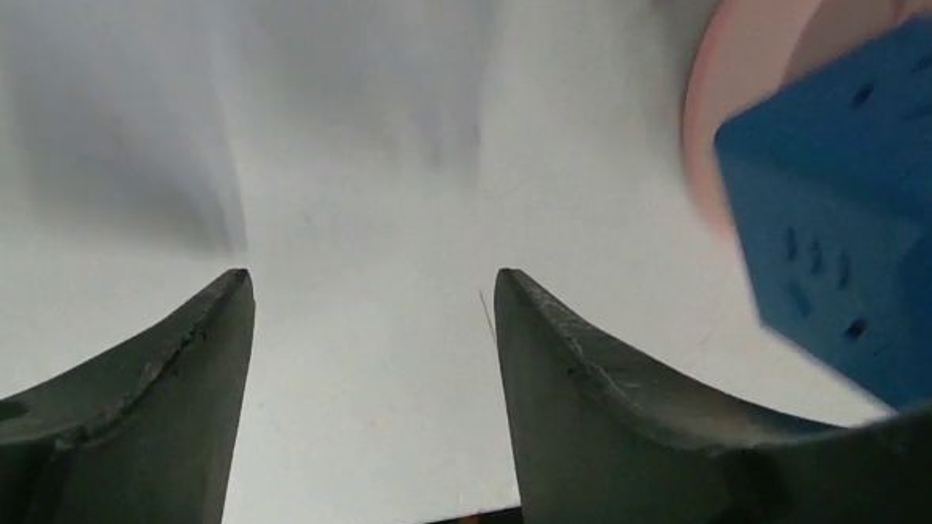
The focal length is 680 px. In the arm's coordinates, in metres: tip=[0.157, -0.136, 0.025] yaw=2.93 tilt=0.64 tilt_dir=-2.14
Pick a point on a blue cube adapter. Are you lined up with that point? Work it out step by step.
Blue cube adapter: at (885, 165)
Going straight down, the gripper lands at: (356, 256)
Error right in the picture ~ 0.076 m
Error up in the picture ~ 0.034 m
Picture right, in the arm's axes = (cos(yaw), sin(yaw)) = (cos(2.93), sin(2.93)) = (-0.978, 0.210)
Picture up, in the arm's axes = (-sin(yaw), cos(yaw)) = (-0.210, -0.978)
Move = error right * picture right + error up * picture up = 0.076 * (-0.978, 0.210) + 0.034 * (-0.210, -0.978) = (-0.081, -0.017) m
Goal = tip + move = (0.157, -0.136) + (-0.081, -0.017) = (0.076, -0.153) m
Distance to move = sqrt((-0.081)**2 + (-0.017)**2) = 0.083 m
Lined up (within 0.02 m)? 0.083 >= 0.02, so no
